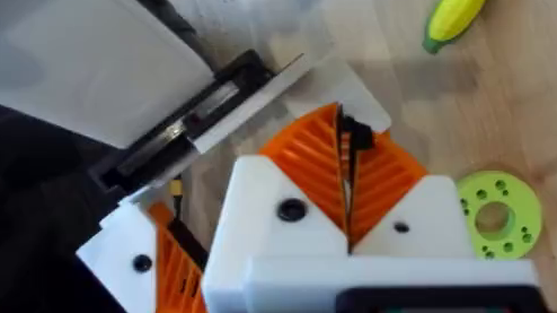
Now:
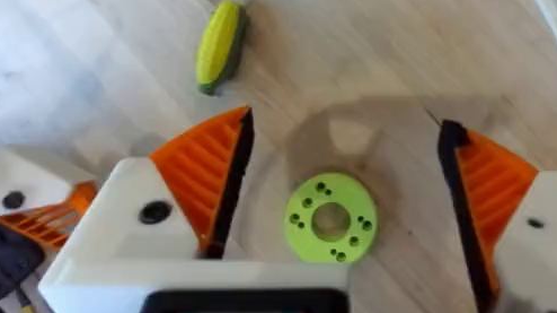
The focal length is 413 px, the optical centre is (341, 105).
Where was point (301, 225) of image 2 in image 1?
[466, 212]
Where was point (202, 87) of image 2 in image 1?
[428, 41]
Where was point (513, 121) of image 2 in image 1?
out of view
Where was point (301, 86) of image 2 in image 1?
[516, 77]
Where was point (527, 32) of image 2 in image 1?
out of view
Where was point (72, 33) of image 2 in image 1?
out of view
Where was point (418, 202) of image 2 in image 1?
out of view
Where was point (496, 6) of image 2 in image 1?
out of view
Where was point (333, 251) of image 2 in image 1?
[482, 244]
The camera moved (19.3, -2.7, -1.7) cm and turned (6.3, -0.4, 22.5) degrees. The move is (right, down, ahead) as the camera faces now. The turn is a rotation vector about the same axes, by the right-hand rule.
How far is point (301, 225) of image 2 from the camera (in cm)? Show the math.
In image 1: (466, 212)
Lens distortion: small
Without the rotation = (466, 212) rotated by (-6.3, 0.4, -22.5) degrees = (514, 202)
Shift in x = 514 - 301 = 213 px
Pixels from centre = 514 - 341 = 173 px
Depth = (focal length · move right - pixels from centre · move ahead) / shift = (413 · 19.3 - 173 · (-1.7)) / 213 = (7970.9 - (-294.1)) / 213 = 8265 / 213 = 38.8 cm
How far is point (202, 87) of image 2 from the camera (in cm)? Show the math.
In image 1: (428, 41)
Lens distortion: small
Without the rotation = (428, 41) rotated by (-6.3, 0.4, -22.5) degrees = (408, 57)
Shift in x = 408 - 202 = 206 px
Pixels from centre = 408 - 341 = 67 px
Depth = (focal length · move right - pixels from centre · move ahead) / shift = (413 · 19.3 - 67 · (-1.7)) / 206 = (7970.9 - (-113.9)) / 206 = 8084.8 / 206 = 39.2 cm
